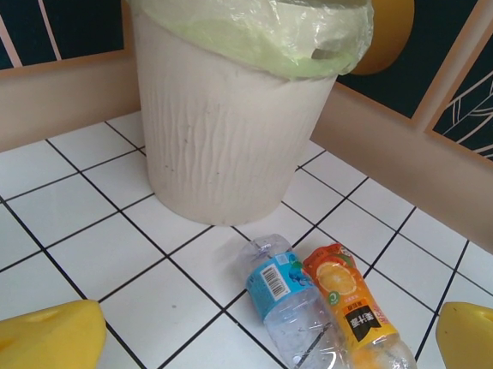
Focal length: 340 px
How far must the fingertips go to be at the translucent pale green liner at pixel (276, 38), in inches? Use a full sentence.

The straight-line distance between the gripper tips and the translucent pale green liner at pixel (276, 38) is 9.9 inches.

